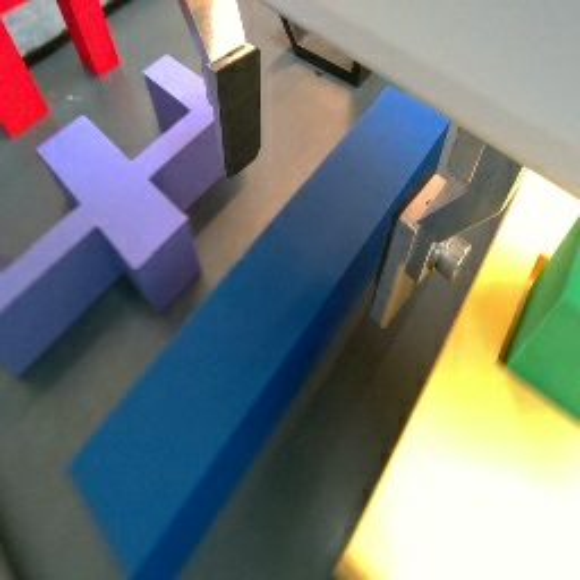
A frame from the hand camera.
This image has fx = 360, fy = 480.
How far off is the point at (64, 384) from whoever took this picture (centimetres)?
The point at (64, 384) sits about 16.8 cm away.

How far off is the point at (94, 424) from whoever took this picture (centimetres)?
I'd estimate 15.8 cm.

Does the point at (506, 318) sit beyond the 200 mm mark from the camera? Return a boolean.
False

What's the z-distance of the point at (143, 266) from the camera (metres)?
The depth is 0.159 m.

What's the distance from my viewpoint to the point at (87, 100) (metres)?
The camera is 0.268 m from the point at (87, 100).

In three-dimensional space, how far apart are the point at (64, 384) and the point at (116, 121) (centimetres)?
15.4 cm

